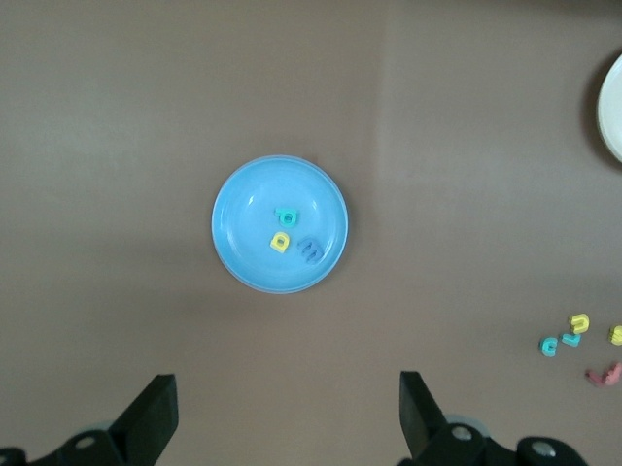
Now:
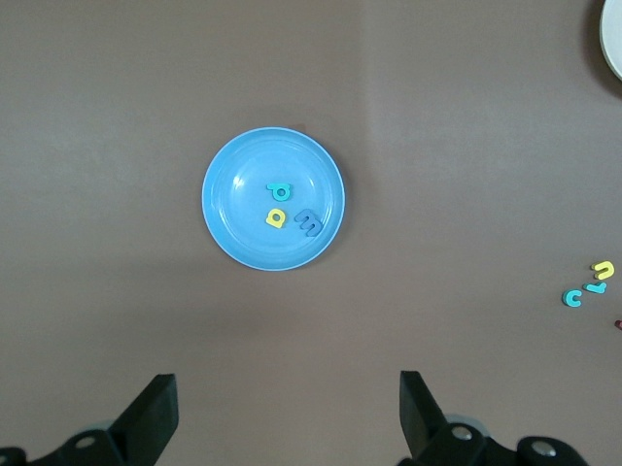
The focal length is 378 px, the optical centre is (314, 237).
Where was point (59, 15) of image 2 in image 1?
[96, 27]
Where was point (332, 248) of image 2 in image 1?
[330, 275]
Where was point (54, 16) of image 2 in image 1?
[92, 27]
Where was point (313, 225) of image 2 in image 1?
[314, 253]
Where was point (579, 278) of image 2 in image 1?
[557, 328]
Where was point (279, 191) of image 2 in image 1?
[286, 216]
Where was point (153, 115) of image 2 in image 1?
[174, 130]
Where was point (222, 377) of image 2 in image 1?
[211, 386]
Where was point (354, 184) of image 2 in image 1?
[357, 218]
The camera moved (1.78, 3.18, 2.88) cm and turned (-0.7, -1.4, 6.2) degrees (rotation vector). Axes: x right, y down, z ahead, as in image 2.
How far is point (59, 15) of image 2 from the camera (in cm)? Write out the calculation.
In image 1: (96, 27)
Lens distortion: small
Corrected for the turn = (96, 27) rotated by (0.7, 1.4, -6.2) degrees = (85, 48)
Parallax in y = 48 - 15 = 33 px
Pixels from centre = 48 - 237 = -189 px
Depth = (focal length × move down - pixels from centre × move ahead) / parallax = (378 × 3.18 - (-189) × 2.88) / 33 = (1202.04 - (-544.32)) / 33 = 1746.36 / 33 = 52.9 cm
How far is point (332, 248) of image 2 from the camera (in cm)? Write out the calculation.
In image 1: (330, 275)
Lens distortion: small
Corrected for the turn = (330, 275) rotated by (0.7, 1.4, -6.2) degrees = (343, 268)
Parallax in y = 268 - 248 = 20 px
Pixels from centre = 268 - 237 = 31 px
Depth = (focal length × move down - pixels from centre × move ahead) / parallax = (378 × 3.18 - 31 × 2.88) / 20 = (1202.04 - 89.28) / 20 = 1112.76 / 20 = 55.6 cm
